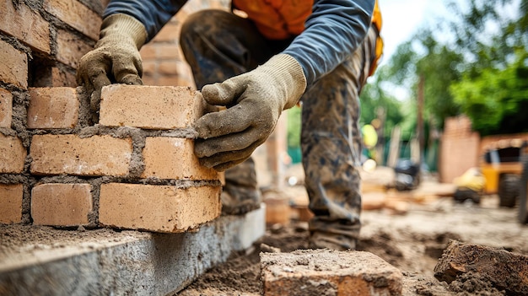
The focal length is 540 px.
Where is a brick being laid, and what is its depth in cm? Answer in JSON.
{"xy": [150, 106], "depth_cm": 96.6}
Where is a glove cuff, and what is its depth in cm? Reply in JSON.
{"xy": [288, 77], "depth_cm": 101.6}
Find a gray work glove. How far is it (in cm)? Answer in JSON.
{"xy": [246, 110], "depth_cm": 92.8}
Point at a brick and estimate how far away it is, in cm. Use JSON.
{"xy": [158, 207], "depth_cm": 95.2}
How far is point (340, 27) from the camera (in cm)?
110.7
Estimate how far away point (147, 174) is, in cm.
96.9
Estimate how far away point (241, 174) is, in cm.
143.6
